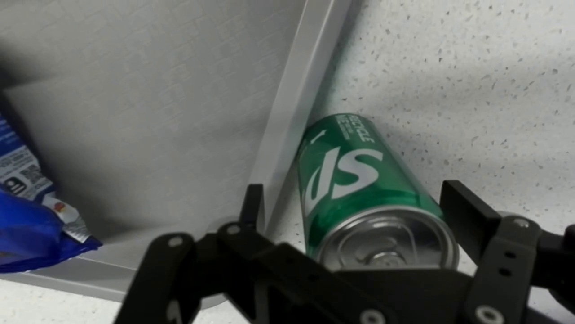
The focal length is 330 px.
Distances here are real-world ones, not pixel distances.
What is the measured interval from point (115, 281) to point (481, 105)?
0.919ft

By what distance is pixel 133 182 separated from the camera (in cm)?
21.7

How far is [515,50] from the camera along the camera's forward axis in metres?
0.19

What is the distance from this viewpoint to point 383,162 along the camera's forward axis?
0.14 meters

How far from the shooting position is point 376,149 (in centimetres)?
14.9

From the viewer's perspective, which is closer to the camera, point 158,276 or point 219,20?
point 158,276

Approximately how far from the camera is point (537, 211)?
238 millimetres

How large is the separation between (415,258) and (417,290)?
0.162ft

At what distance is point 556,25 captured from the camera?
0.603 feet

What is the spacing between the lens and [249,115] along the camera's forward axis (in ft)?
0.65

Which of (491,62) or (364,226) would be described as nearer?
(364,226)

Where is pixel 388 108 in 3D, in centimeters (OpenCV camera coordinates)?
(6.0, -3.1, 20.2)

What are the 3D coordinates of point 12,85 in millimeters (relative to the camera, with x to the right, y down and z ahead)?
(-158, -42, 187)

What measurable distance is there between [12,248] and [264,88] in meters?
0.16

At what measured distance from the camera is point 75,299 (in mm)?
265

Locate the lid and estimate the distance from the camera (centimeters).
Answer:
[391, 238], 12.4 centimeters

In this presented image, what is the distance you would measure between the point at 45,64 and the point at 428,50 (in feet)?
0.71
